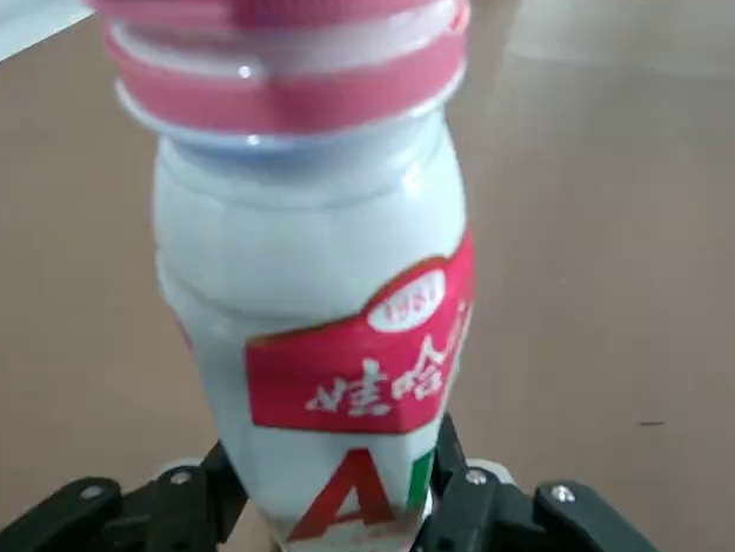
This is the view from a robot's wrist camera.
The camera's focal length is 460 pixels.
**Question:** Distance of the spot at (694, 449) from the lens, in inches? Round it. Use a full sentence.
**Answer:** The range from the camera to the spot at (694, 449) is 8 inches.

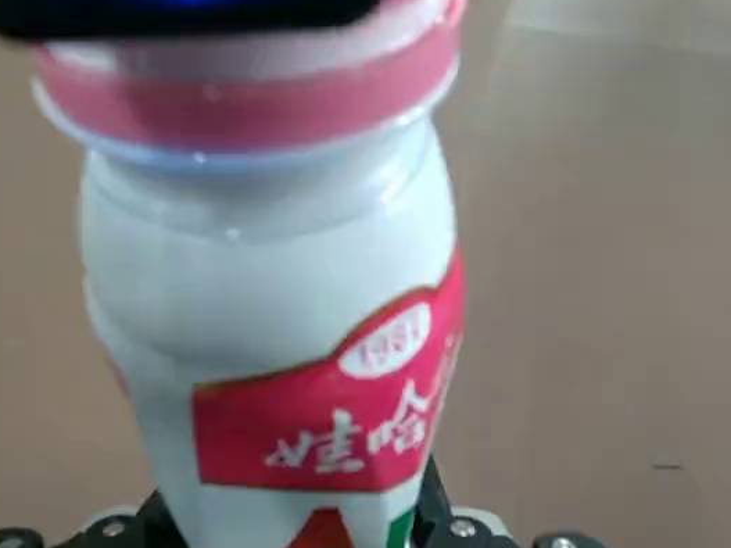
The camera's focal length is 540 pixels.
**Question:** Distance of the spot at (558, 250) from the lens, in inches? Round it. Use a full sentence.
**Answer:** The range from the camera to the spot at (558, 250) is 11 inches.

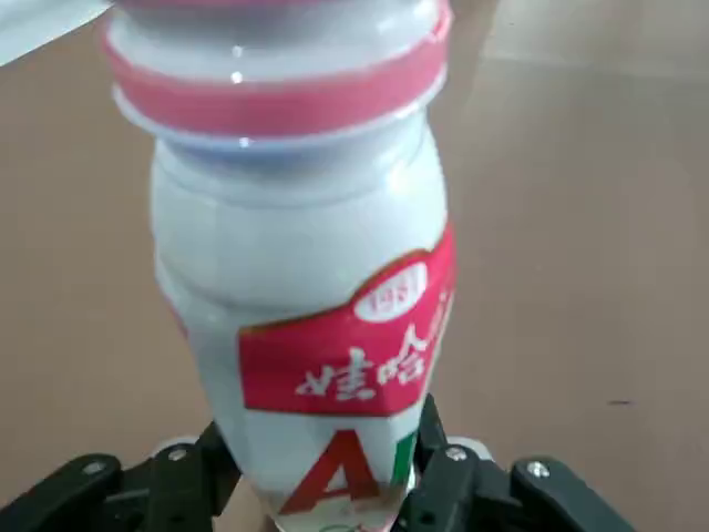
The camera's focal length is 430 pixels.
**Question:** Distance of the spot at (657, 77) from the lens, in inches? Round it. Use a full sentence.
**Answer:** The range from the camera to the spot at (657, 77) is 16 inches.

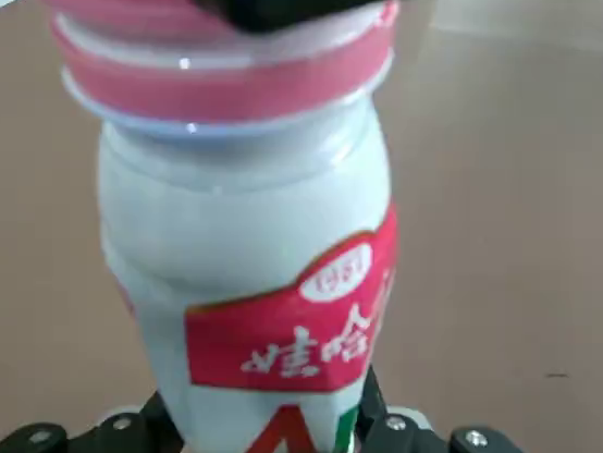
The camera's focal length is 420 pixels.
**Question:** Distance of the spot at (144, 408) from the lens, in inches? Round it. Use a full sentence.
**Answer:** The range from the camera to the spot at (144, 408) is 4 inches.

